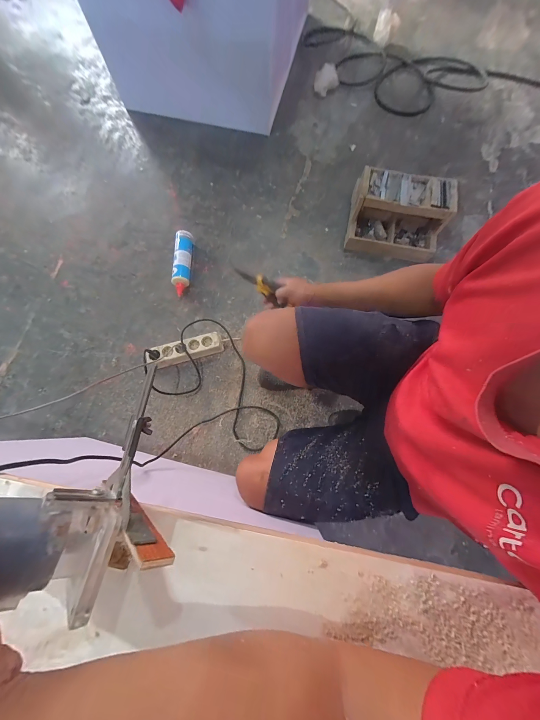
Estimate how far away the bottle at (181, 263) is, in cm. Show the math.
Edges: (185, 230), (179, 297)
Actual span ≈ 25.7 cm
Span in pixels = sqrt((185 - 179)^2 + (297 - 230)^2) = 67 px
Focal length ≈ 250 px
Depth = focal length * actual span / span in pixels = 250 * 25.7 / 67 = 95.9 cm
